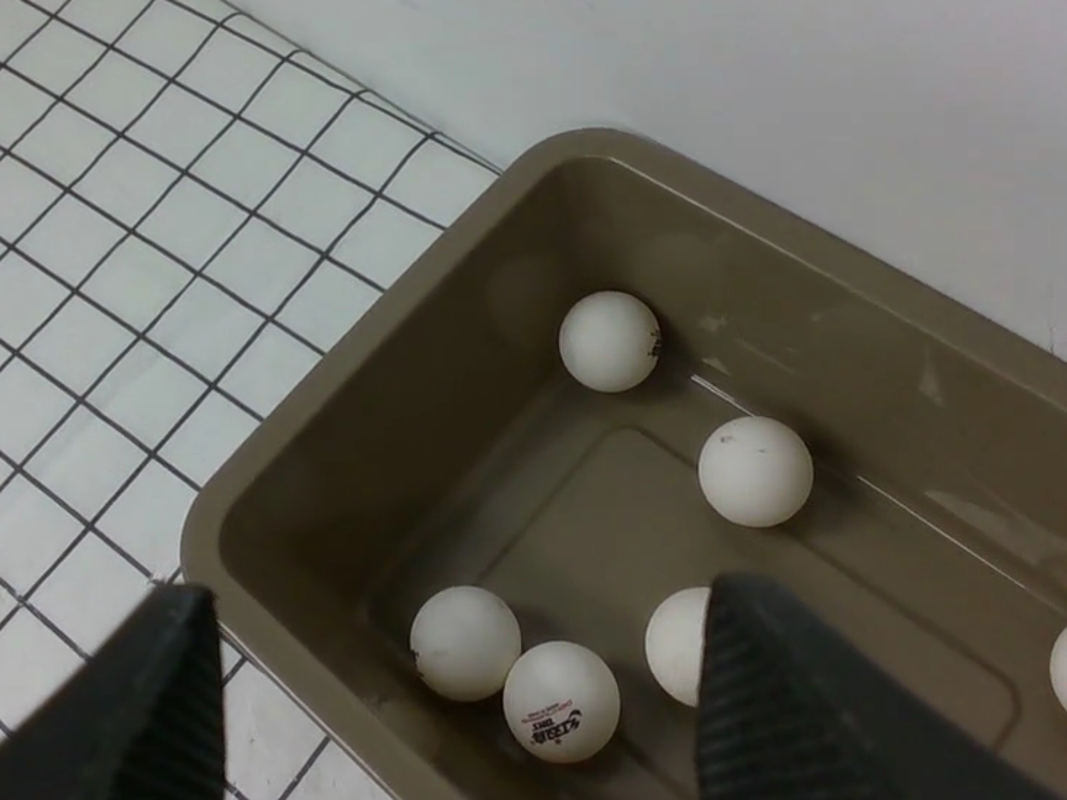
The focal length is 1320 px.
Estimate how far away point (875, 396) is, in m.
0.464
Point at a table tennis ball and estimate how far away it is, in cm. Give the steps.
Pixel: (607, 330)
Edges: (559, 341), (660, 341)
Apparent size = 660 - 559 = 101 px
Actual size: about 3.9 cm
Distance from the camera = focal length * actual size / apparent size = 1320 * 3.9 / 101 = 51.0 cm
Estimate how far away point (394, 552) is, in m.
0.522
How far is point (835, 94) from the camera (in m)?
0.387
